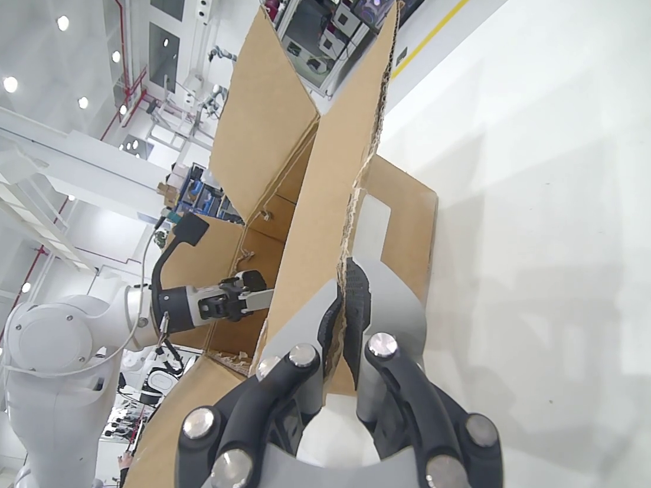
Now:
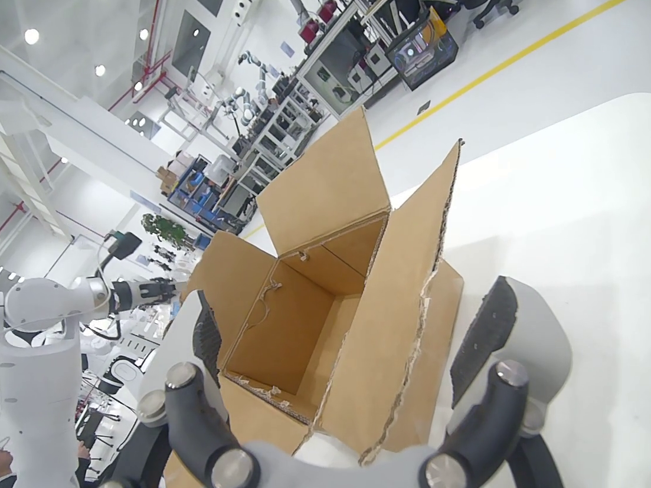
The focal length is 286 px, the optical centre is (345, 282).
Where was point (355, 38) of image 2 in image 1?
[318, 3]
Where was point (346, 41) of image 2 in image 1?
[310, 8]
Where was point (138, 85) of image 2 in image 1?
[123, 108]
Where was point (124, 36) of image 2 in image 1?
[97, 62]
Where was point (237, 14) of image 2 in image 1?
[201, 13]
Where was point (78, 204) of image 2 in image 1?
[94, 237]
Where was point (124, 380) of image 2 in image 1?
[162, 390]
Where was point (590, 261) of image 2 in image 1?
[577, 117]
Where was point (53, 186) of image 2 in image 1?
[67, 224]
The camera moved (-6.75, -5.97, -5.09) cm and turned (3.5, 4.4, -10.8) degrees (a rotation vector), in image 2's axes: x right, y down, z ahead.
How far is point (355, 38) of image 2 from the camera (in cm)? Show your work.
Match in image 1: (318, 3)
Lens distortion: too large to triangulate
Depth by eye ≈ 316.9 cm
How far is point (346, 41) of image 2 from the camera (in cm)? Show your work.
Match in image 1: (310, 8)
Lens distortion: too large to triangulate
Depth by eye ≈ 317.4 cm
